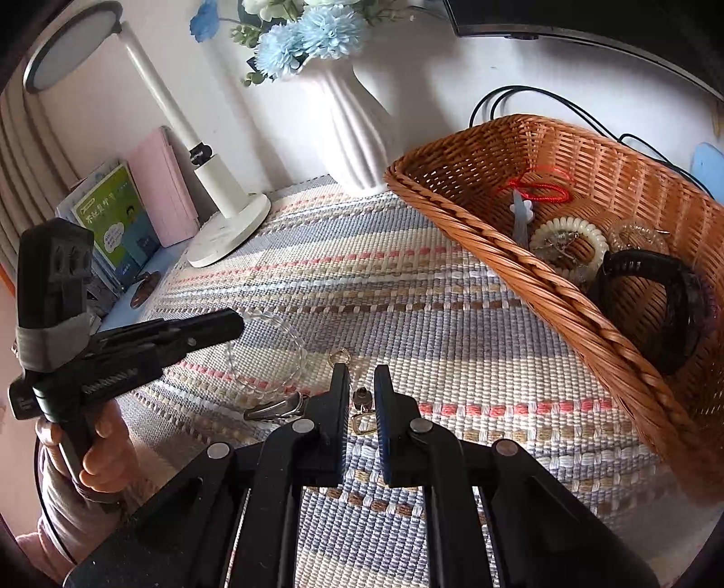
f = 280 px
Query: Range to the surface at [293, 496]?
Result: Approx. 5.4 centimetres.
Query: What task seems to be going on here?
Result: Picking up small accessories, perhaps to tidy them away
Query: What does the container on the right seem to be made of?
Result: It seems to be made of woven wicker or a similar material.
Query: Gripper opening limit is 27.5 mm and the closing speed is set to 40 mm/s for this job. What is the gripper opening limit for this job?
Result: The gripper opening limit is 27.5 mm.
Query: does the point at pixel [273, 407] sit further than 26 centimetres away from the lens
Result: No.
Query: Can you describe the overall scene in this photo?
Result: A black two-fingered gripper reaches over a table covered with a striped woven cloth, where a few small shiny items and a clear beaded loop lie. On the right is a brown basket with a black watch-like band and other small things in it, and a second handheld device is on the left. Behind them are a desk lamp, some books and a vase of flowers.
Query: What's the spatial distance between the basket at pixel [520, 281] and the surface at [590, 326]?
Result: Approx. 3.4 centimetres.
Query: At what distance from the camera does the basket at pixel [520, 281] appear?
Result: Approx. 9.6 centimetres.
